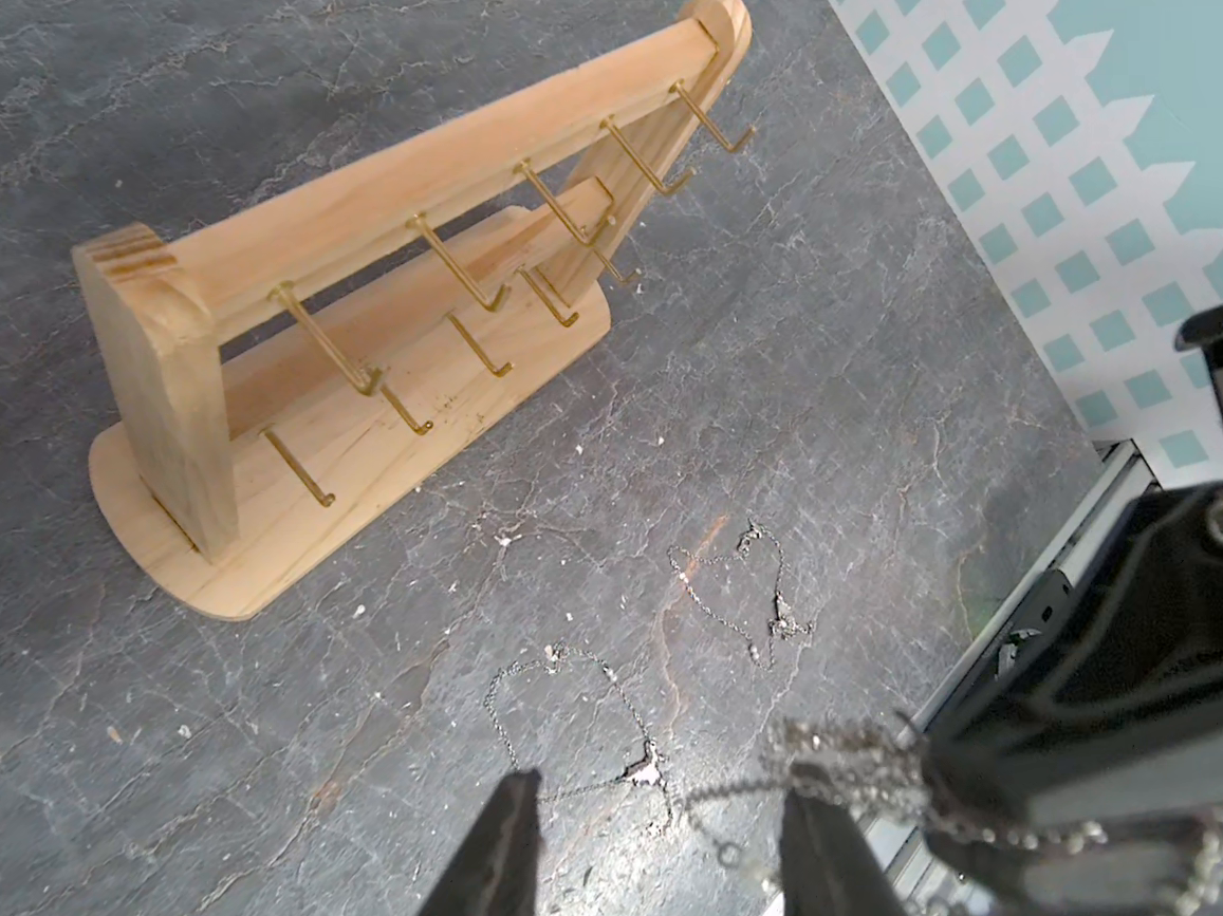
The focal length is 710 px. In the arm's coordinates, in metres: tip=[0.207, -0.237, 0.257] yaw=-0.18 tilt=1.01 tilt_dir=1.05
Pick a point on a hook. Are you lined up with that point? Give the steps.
Hook: pixel (422, 223)
Going straight down, the gripper lands at: (383, 800)
Offset right in the image ≈ -0.036 m, ignoring height (the point only appears right of the landing spot because of the viewpoint)
Offset up in the image ≈ 0.132 m
Image right, in the arm's axes = (cos(yaw), sin(yaw)) = (cos(-0.18), sin(-0.18)) = (0.984, -0.179)
Image up, in the arm's axes = (-sin(yaw), cos(yaw)) = (0.179, 0.984)
Move = offset right × image right + offset up × image up = -0.036 × (0.984, -0.179) + 0.132 × (0.179, 0.984) = (-0.012, 0.136) m
New position = tip + move = (0.207, -0.237) + (-0.012, 0.136) = (0.195, -0.101) m
Length of the move = √((-0.012)² + 0.136²) = 0.137 m
Lined up (within 0.02 m)? 0.137 ≥ 0.02, so no
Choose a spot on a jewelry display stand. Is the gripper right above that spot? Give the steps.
Jewelry display stand: pixel (210, 470)
Going straight down, the gripper lands at: (383, 800)
Offset right in the image ≈ -0.076 m
Offset up in the image ≈ 0.080 m
Image right, in the arm's axes = (cos(yaw), sin(yaw)) = (cos(-0.18), sin(-0.18)) = (0.984, -0.179)
Image up, in the arm's axes = (-sin(yaw), cos(yaw)) = (0.179, 0.984)
Move = offset right × image right + offset up × image up = -0.076 × (0.984, -0.179) + 0.080 × (0.179, 0.984) = (-0.060, 0.092) m
New position = tip + move = (0.207, -0.237) + (-0.060, 0.092) = (0.147, -0.145) m
Length of the move = √((-0.060)² + 0.092²) = 0.110 m
Lined up (within 0.02 m)? 0.110 ≥ 0.02, so no
